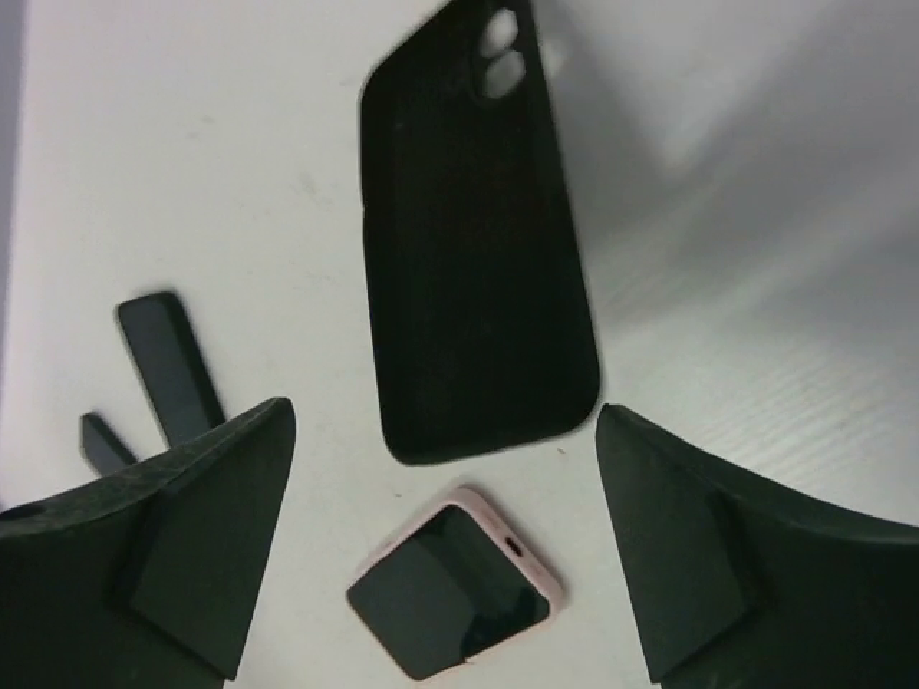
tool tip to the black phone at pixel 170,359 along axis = 15.3 cm.
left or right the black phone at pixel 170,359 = Left.
